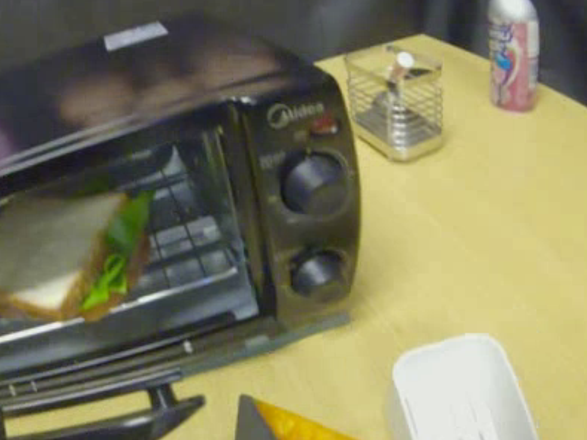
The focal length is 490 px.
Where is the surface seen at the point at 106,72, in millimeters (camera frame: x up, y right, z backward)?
(111, -115, -284)

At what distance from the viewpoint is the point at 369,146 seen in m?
0.55

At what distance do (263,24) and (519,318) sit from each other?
59.4 centimetres

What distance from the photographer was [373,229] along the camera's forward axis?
1.423ft

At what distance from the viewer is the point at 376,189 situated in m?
0.48

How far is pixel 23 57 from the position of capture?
22.62 inches

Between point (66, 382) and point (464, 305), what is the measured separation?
0.955ft

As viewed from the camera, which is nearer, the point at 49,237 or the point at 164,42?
the point at 49,237

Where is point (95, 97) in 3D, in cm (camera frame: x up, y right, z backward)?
(7.9, -10.5, -24.5)

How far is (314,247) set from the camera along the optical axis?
289mm

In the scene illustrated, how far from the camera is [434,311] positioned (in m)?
0.35

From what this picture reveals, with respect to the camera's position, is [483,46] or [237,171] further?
[483,46]

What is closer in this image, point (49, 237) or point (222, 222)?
point (49, 237)

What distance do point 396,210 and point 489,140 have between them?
0.19m

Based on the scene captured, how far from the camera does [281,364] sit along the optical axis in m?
0.32

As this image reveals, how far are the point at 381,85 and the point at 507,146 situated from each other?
0.592 feet

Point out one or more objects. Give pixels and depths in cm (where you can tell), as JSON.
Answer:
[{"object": "sandwich", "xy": [49, 256], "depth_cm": 26.4}, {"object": "spray bottle", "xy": [510, 39], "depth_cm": 51.7}, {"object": "small wire basket", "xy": [394, 103]}, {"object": "bare wooden table", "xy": [571, 263]}, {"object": "toaster oven", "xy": [110, 219], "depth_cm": 28.8}, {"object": "empty white tray", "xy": [465, 402], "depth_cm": 28.0}]

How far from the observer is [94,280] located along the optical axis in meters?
0.26
